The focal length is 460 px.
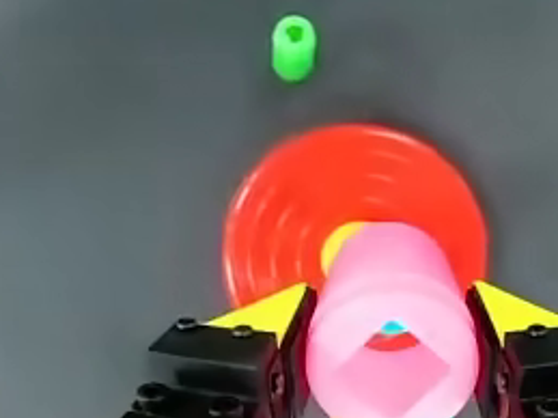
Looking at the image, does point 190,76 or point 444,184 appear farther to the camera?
point 190,76

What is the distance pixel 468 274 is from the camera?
273mm

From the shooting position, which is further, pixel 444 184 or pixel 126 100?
pixel 126 100

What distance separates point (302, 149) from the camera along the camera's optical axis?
278mm

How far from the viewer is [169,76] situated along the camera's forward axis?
30.2cm

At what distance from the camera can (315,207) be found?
275mm

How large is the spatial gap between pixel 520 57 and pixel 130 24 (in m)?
0.293

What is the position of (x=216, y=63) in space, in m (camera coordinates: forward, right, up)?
(0.301, -0.046, 0.096)

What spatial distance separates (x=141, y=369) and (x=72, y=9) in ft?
0.867

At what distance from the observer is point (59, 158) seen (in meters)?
0.306

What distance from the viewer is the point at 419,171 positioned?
274 mm

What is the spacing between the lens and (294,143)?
10.99 inches

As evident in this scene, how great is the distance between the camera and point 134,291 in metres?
0.305

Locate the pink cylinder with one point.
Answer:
(393, 326)

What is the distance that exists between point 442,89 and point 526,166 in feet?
0.278

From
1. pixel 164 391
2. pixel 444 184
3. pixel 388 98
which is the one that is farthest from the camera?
pixel 388 98

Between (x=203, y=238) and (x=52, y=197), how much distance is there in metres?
0.120

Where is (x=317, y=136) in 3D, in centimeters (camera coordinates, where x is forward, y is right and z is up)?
(27.8, 2.4, 4.4)
